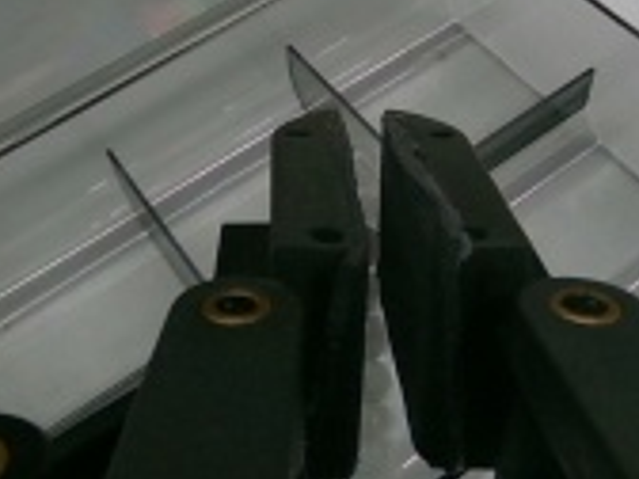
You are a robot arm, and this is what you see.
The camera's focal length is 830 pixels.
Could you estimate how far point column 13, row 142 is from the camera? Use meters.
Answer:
0.202 meters
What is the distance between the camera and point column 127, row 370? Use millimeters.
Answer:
210 millimeters
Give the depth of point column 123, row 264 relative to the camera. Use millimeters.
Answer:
226 millimeters
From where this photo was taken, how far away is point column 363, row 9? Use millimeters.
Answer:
246 millimeters
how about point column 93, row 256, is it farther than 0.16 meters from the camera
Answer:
Yes
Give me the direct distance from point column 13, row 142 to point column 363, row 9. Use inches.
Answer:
4.3 inches
